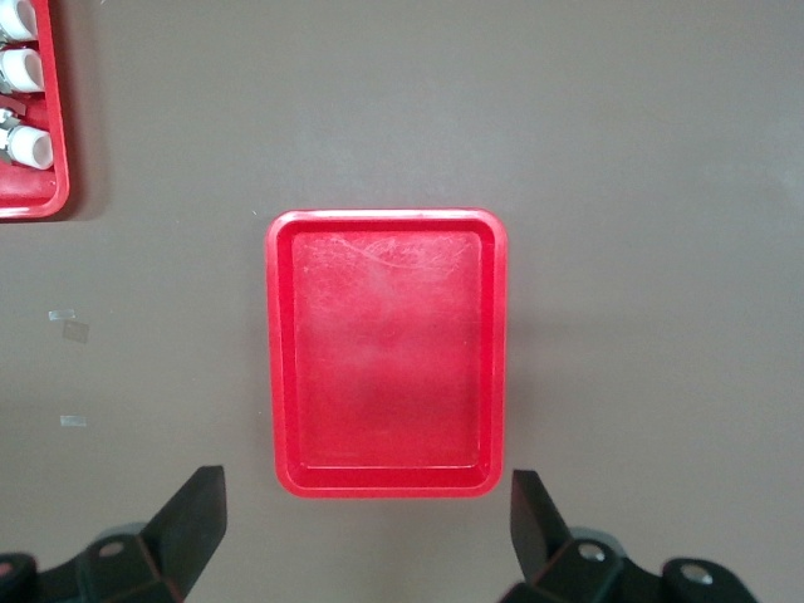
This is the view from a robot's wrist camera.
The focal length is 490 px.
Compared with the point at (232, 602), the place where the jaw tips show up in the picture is higher.
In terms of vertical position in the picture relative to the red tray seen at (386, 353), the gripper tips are further down.
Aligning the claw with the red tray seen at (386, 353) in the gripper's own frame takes 0.8 centimeters left and 4.7 centimeters down.
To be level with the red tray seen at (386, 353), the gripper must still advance 41.1 centimeters.
